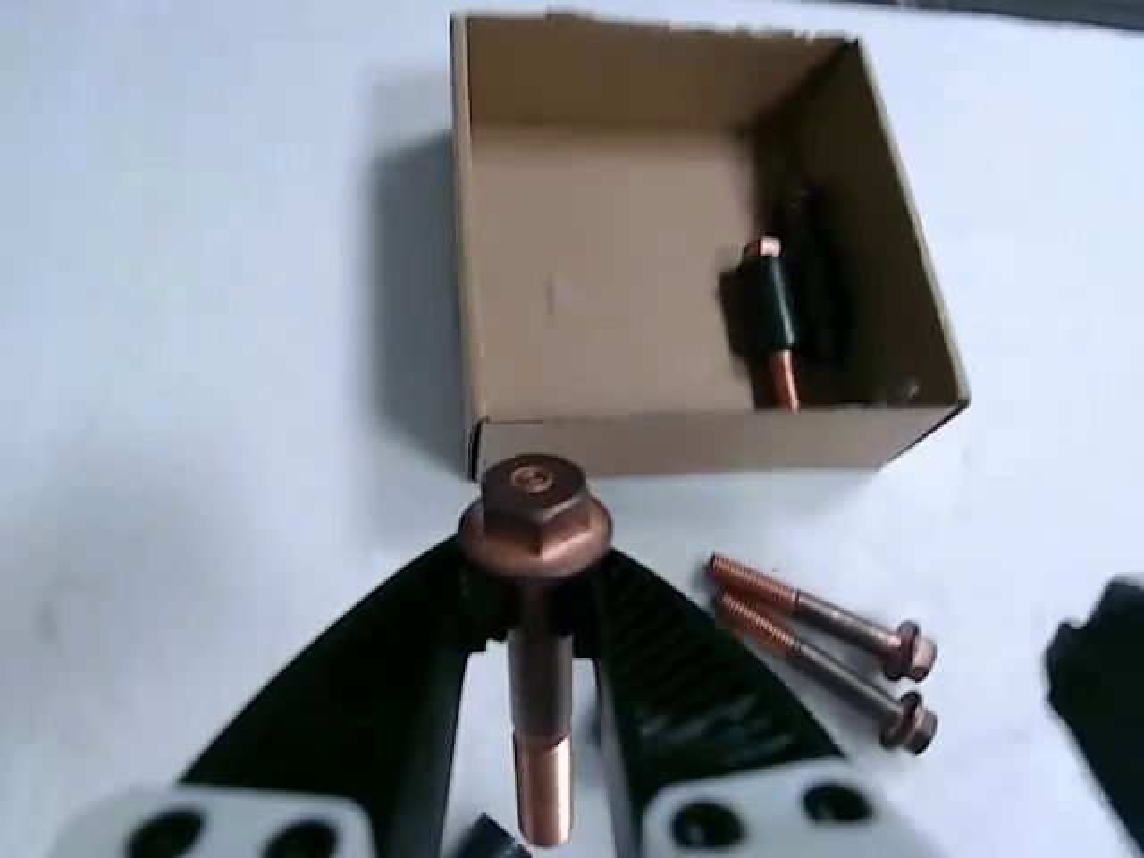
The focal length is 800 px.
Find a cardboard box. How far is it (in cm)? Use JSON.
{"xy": [626, 152], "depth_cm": 33.5}
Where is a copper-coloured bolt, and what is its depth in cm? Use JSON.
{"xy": [533, 531], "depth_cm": 11.4}
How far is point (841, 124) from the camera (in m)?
0.313
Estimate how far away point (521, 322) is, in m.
0.296
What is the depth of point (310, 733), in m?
0.087
